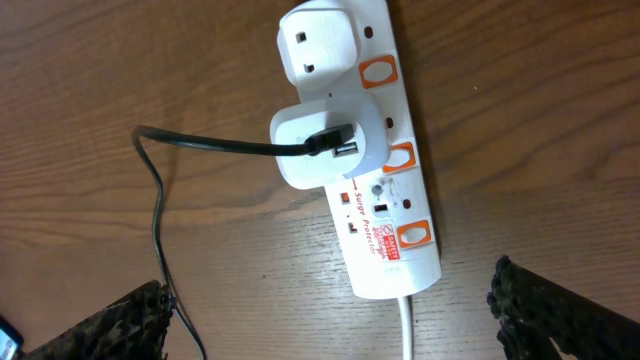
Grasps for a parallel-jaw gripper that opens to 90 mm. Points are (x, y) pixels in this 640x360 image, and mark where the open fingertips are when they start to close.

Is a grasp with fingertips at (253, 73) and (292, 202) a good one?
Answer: Yes

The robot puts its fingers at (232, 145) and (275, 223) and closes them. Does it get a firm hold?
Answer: No

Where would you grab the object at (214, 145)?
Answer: [[257, 103], [270, 172]]

